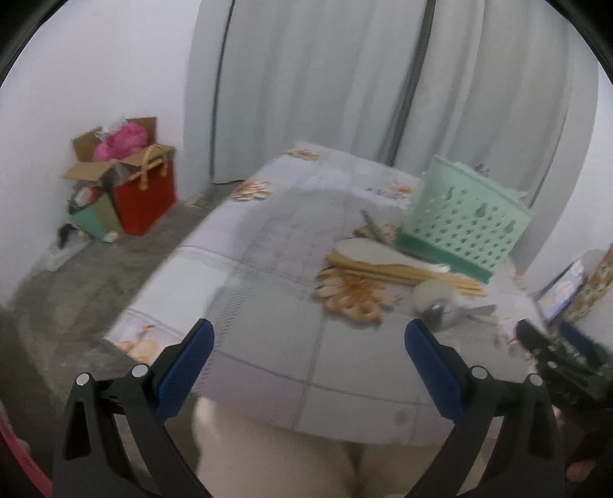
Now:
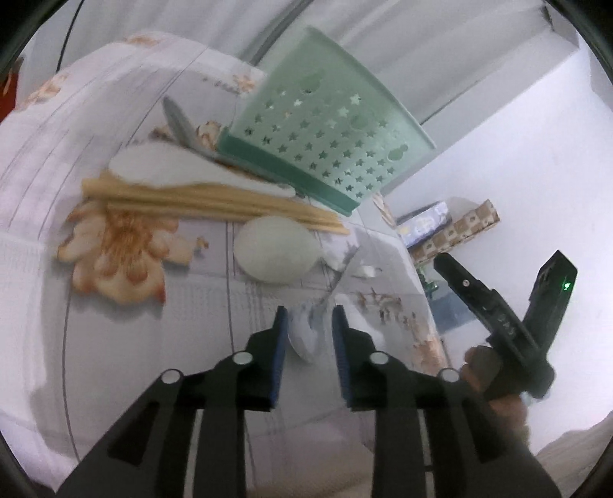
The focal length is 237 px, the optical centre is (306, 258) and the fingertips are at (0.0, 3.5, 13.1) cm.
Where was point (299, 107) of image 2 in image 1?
[443, 210]
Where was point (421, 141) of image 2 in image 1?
[523, 213]
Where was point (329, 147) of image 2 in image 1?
[466, 234]
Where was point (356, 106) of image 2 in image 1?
[477, 202]
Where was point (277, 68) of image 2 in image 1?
[426, 185]
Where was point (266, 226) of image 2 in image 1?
[429, 287]
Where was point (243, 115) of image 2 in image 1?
[411, 220]
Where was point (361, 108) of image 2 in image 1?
[480, 203]
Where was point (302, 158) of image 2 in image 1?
[451, 245]
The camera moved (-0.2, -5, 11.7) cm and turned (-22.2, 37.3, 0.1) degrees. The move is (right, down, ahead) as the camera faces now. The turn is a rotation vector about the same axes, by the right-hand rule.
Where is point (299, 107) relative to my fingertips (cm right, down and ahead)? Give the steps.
Match in image 1: (443, 210)
Lens distortion: too large to triangulate
Depth: about 18.3 cm
Right of the camera: about -0.7 cm
Down from the camera: about -13.7 cm
Offset = (right, down, depth) - fingertips = (-0.7, -13.7, 18.3) - (0.0, 3.5, 13.1) = (-0.7, -17.2, 5.2) cm
Is that point where the fingertips would close? no
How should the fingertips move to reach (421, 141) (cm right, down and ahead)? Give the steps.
Match in image 1: (523, 213)
Lens distortion: too large to triangulate
Depth: about 21.8 cm
Right of the camera: about 12.8 cm
Down from the camera: about -13.1 cm
Offset = (right, down, depth) - fingertips = (12.8, -13.1, 21.8) - (0.0, 3.5, 13.1) = (12.8, -16.6, 8.7) cm
Is that point where the fingertips would close? no
